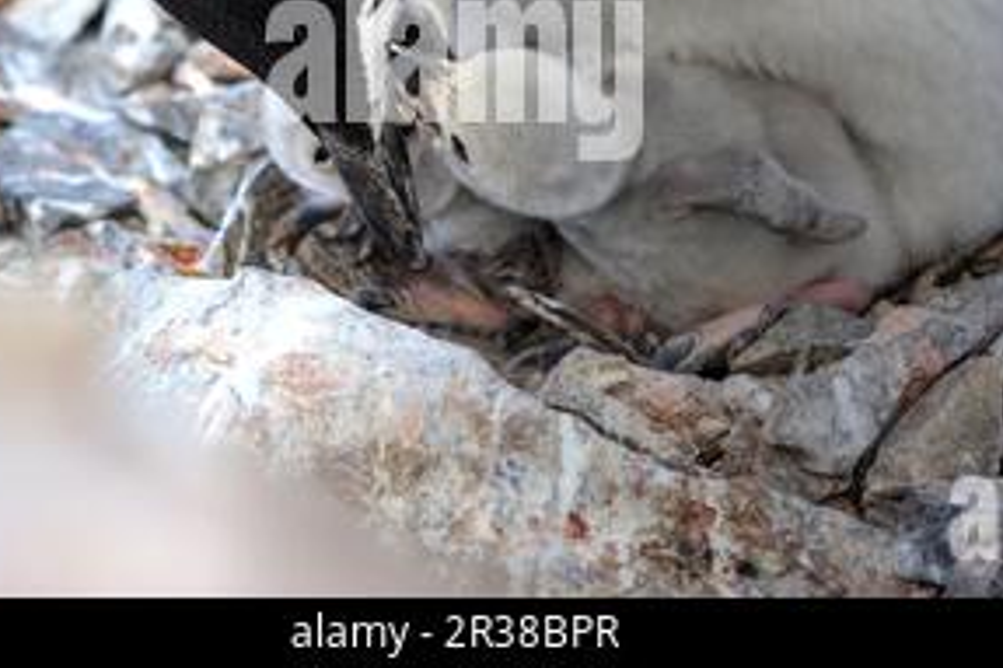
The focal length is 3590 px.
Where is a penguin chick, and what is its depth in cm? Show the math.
Pixel: (672, 183)
Edge pixels: (428, 117), (899, 250)
Size in the image = sqrt((899 - 428)^2 + (250 - 117)^2) = 489 px
Physical size ≈ 17.0 cm
Depth = focal length * physical size / size in the image = 3590 * 17.0 / 489 = 124.8 cm
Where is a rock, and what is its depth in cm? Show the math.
Pixel: (466, 449)
Edge pixels: (103, 295), (906, 589)
Size in the image = sqrt((906 - 103)^2 + (589 - 295)^2) = 855 px
Physical size ≈ 24.5 cm
Depth = focal length * physical size / size in the image = 3590 * 24.5 / 855 = 102.9 cm
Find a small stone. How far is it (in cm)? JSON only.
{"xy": [889, 375], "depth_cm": 112.1}
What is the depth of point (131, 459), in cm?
95.0
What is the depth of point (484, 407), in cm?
104.9
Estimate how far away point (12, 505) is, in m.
0.921
